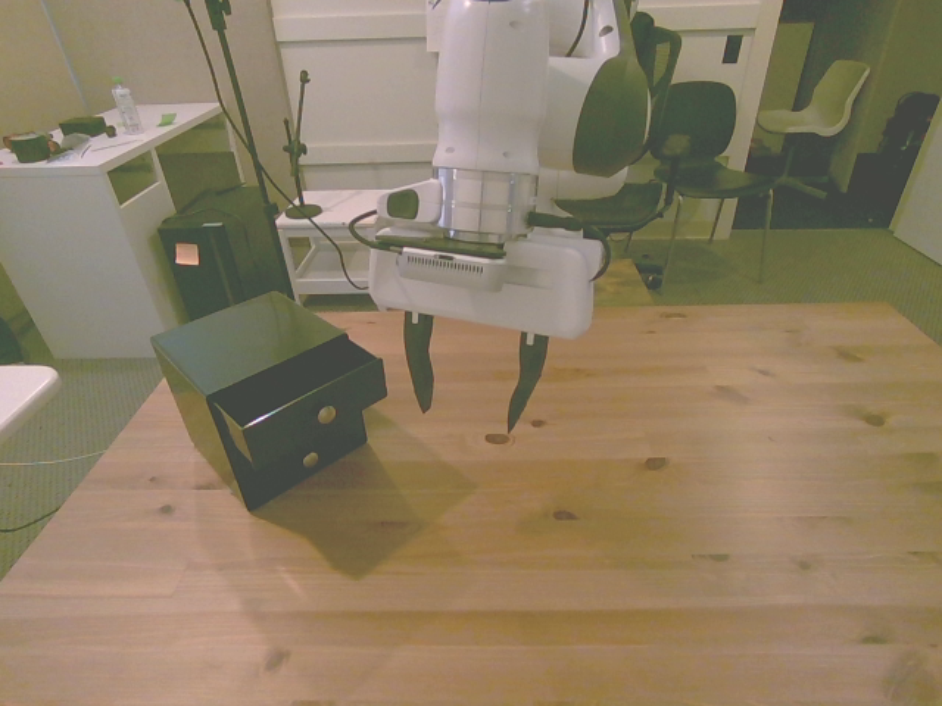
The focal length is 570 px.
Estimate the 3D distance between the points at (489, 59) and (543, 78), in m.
0.046
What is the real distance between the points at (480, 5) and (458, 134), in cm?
8.6
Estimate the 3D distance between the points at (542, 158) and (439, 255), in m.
0.129
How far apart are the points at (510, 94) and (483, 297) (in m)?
0.156
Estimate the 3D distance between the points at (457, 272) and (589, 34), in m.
0.305
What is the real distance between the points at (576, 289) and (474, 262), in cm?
8.8
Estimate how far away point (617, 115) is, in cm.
46.6
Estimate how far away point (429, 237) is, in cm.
47.1
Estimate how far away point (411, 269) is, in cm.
49.6
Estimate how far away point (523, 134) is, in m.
0.426
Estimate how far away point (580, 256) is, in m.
0.439
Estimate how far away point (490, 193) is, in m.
0.429
